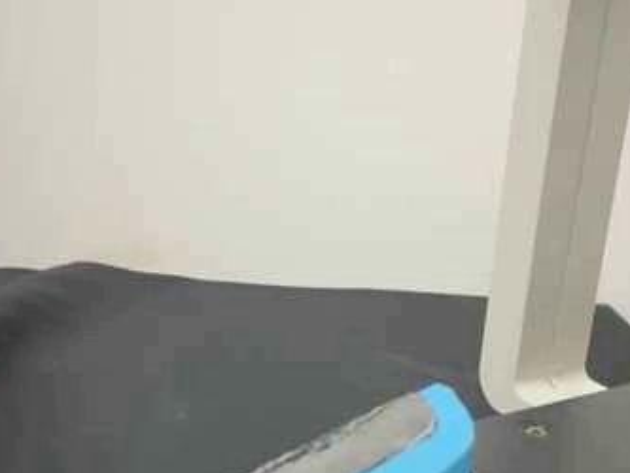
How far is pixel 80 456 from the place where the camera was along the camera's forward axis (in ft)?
1.970

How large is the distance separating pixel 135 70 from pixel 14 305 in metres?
0.329

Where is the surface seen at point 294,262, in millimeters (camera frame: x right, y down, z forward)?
(-26, 32, 1033)

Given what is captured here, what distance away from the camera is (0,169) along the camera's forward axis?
103.5cm

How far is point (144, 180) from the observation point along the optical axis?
3.357 ft

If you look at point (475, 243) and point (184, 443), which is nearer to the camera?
point (184, 443)

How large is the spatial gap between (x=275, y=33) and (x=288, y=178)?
167mm

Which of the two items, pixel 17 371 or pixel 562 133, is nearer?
pixel 562 133

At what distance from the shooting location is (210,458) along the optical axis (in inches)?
23.93

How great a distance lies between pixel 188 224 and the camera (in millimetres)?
1032

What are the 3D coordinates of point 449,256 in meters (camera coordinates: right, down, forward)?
(0.167, 0.025, 1.015)

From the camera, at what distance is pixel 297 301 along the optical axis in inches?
38.16

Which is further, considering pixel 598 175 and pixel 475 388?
pixel 475 388

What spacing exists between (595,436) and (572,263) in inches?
3.24

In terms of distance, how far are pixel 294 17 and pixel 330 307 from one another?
1.091 ft

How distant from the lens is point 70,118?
3.321ft

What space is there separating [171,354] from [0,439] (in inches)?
8.01

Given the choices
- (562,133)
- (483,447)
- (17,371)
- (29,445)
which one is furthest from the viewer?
(17,371)

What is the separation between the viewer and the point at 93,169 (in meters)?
1.025

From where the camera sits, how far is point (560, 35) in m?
0.307

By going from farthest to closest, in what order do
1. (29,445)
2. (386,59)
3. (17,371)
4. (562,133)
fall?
(386,59)
(17,371)
(29,445)
(562,133)

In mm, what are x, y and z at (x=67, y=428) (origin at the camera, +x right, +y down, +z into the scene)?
(-192, 150, 640)

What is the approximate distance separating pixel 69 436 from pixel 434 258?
1.735ft
